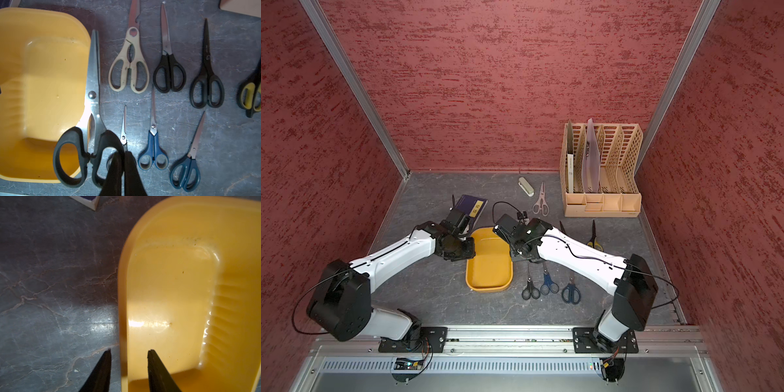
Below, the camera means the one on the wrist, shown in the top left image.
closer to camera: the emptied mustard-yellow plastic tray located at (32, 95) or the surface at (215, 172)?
emptied mustard-yellow plastic tray located at (32, 95)
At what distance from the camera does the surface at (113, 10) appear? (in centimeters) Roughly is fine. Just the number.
22
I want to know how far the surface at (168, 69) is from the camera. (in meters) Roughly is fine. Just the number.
0.23
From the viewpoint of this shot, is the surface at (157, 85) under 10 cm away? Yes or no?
no
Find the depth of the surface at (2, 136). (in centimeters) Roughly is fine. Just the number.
17
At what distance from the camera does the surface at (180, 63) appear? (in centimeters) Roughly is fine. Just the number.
24
